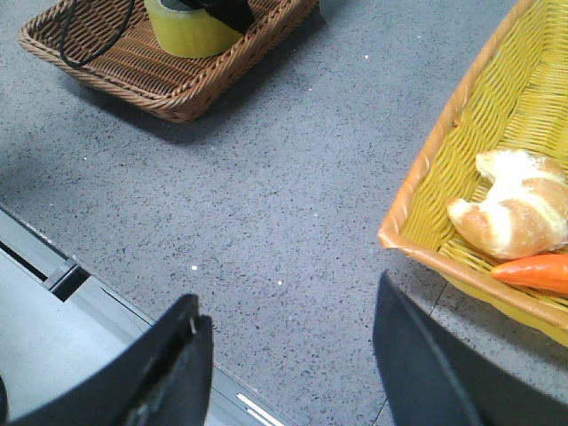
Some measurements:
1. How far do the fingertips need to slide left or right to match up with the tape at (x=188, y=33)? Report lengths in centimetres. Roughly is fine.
11 cm to the left
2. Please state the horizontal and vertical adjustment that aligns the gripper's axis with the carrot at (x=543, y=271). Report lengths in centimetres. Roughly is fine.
17 cm to the right, 8 cm down
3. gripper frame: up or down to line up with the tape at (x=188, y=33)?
up
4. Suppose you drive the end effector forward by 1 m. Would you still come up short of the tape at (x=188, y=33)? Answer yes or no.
no
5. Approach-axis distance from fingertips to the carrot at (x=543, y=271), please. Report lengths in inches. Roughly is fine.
about 7 in
